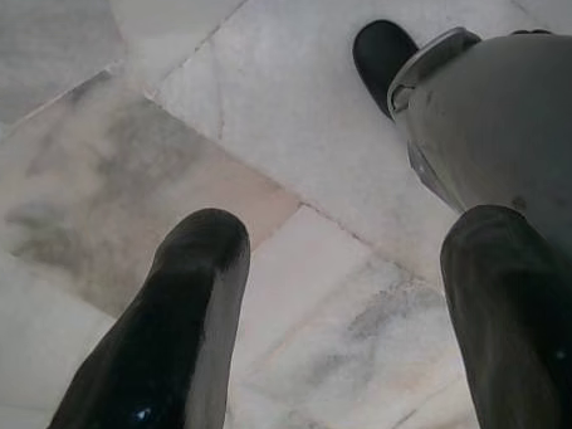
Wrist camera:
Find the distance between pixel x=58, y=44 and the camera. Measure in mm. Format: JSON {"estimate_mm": 570}
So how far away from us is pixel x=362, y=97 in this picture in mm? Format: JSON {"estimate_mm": 563}
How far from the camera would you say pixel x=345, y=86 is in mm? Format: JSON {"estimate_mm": 560}
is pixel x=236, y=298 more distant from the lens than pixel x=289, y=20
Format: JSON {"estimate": false}
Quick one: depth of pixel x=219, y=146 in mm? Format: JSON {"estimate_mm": 590}
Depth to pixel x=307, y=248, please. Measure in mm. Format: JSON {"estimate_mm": 624}
